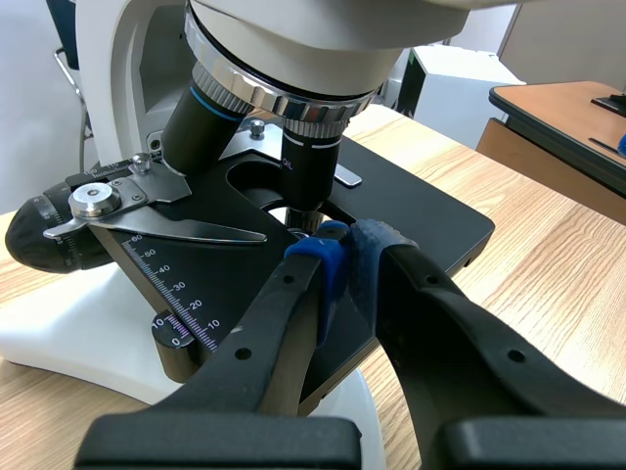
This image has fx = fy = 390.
Operator: Is the objective lens near (311, 162) farther from the camera than the white ruled scale near (191, 313)?
Robot: Yes.
Operator: Is pixel (496, 29) farther from the camera than pixel (318, 139)?
Robot: Yes.
Operator: Is the metal slide clip near (148, 210) farther from the camera than pixel (53, 142)?
Robot: No.
Operator: Is pixel (412, 125) farther from the camera than pixel (290, 296)?
Robot: Yes.
Operator: Is pixel (265, 364) farther from the camera than pixel (448, 148)?
Robot: No.
Operator: dist the white ruled scale near (191, 313) to the objective lens near (311, 162)? (in centimeters)
Robot: 7.0
Operator: what's the real distance the metal slide clip near (148, 210) to pixel (290, 296)
(in centimeters)
Robot: 9.5
Operator: How far off is pixel (448, 148) from pixel (496, 29)? (in centimeters)
Robot: 198.5
